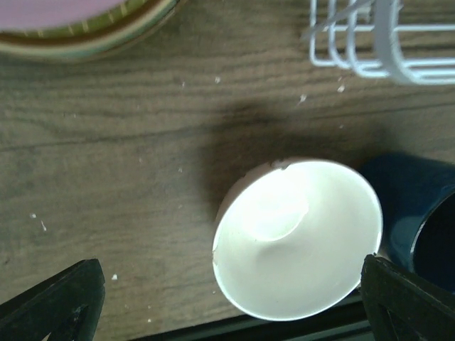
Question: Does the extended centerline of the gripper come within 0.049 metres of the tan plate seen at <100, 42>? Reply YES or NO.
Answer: NO

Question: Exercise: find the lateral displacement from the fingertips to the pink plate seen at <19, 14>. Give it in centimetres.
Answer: Roughly 9.9 centimetres left for the pink plate seen at <19, 14>.

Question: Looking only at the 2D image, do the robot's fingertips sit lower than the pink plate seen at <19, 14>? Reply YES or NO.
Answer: YES.

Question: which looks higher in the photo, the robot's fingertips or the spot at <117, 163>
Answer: In the photo, the spot at <117, 163> appears higher than the robot's fingertips.

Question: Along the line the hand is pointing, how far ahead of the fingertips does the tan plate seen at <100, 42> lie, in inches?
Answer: Estimated 3.7 inches.

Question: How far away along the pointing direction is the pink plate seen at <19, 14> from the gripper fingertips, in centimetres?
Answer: Roughly 7.7 centimetres ahead of the tips.

